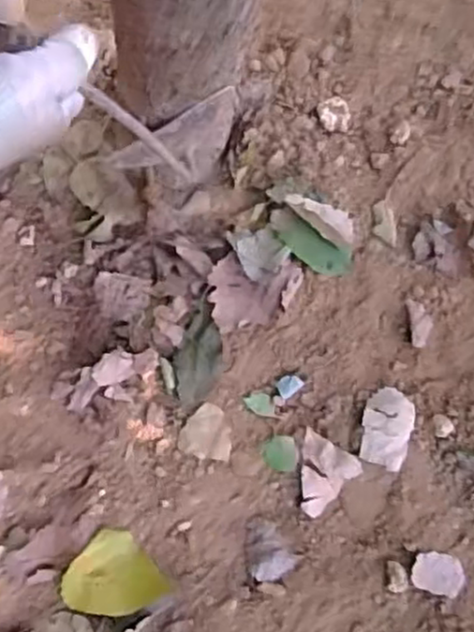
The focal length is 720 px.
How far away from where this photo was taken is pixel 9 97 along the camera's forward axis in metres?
0.320

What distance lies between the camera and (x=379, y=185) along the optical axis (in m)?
0.699

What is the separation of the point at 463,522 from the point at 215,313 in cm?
28.0

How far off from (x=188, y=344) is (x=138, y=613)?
22.3cm

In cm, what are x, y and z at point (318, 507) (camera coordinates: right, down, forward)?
(6.9, 16.4, 61.3)

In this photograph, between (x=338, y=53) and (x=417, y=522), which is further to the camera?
(x=338, y=53)

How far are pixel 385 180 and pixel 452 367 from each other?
7.33 inches

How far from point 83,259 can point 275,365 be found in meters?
0.196

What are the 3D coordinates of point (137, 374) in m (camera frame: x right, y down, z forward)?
(-0.084, 0.050, 0.599)

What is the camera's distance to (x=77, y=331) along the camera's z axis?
0.624 m

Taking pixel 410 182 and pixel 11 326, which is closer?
pixel 11 326

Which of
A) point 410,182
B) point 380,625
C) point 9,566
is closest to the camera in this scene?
point 9,566

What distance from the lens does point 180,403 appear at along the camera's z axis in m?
0.616

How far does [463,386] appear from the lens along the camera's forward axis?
67.2cm

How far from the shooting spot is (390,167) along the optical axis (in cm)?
70.8

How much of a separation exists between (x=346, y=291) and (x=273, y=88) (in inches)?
8.48

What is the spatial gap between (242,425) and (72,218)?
0.776ft

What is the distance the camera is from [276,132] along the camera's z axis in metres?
0.700

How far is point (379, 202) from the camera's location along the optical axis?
691mm

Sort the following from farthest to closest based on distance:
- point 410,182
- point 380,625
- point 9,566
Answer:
1. point 410,182
2. point 380,625
3. point 9,566

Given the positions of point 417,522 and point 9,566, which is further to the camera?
point 417,522

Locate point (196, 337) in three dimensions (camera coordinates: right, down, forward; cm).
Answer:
(-3.5, 1.9, 61.6)

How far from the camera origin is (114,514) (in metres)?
0.583
